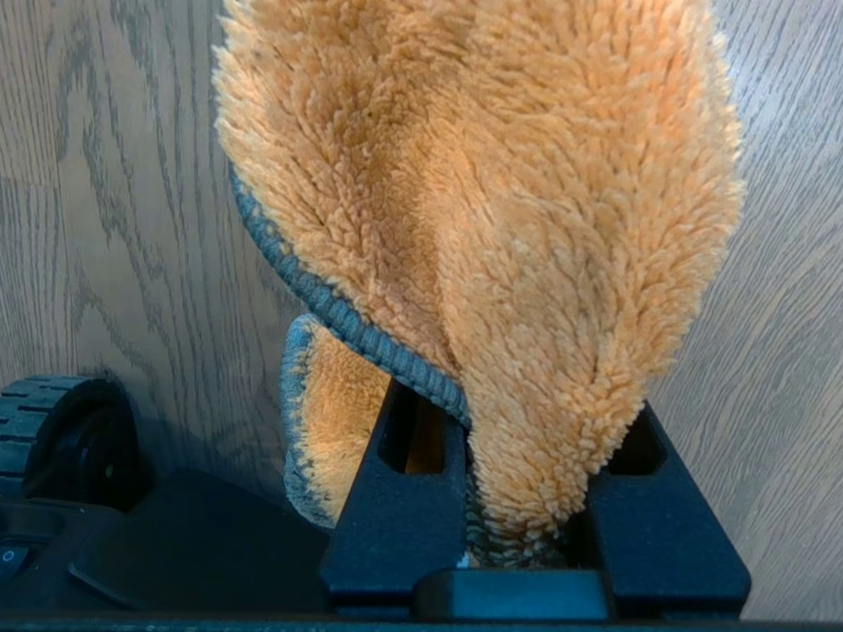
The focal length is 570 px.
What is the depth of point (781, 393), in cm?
49.5
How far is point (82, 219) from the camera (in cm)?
44.2
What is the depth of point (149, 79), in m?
0.40
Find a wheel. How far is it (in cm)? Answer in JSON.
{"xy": [30, 418], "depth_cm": 40.7}
